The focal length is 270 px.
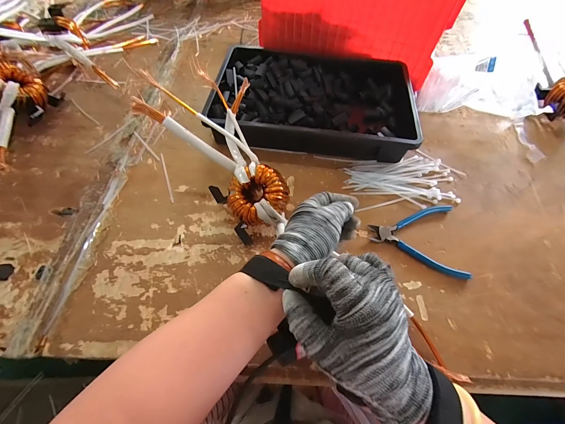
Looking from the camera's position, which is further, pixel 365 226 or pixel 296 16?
pixel 296 16

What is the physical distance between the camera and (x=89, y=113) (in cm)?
53.8

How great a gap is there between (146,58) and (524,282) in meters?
0.848

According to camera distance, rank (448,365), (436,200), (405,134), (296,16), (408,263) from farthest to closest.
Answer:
(296,16) > (405,134) > (436,200) > (408,263) > (448,365)

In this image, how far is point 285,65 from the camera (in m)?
0.557

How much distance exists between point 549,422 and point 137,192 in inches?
58.36

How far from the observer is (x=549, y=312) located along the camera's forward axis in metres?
0.369

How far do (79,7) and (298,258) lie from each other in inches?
39.70

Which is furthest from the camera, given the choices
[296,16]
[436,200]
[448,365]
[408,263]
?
[296,16]

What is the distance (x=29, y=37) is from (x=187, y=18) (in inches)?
14.72

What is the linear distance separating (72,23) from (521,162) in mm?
943

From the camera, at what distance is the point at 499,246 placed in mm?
424

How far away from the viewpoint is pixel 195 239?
0.409 m

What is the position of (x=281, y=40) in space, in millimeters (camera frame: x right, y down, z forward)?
(-3, -398, 637)

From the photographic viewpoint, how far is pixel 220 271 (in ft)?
1.263

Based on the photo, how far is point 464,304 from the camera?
371mm

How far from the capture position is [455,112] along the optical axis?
1.922ft

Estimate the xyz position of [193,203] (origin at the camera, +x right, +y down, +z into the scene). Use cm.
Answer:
(-14.3, -1.4, 44.1)

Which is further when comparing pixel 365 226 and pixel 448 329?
pixel 365 226

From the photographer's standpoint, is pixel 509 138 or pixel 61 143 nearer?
pixel 61 143

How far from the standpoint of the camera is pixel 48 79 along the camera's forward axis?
587mm

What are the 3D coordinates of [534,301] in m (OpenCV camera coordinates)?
(0.345, 0.122, 0.376)

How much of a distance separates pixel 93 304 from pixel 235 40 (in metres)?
0.681
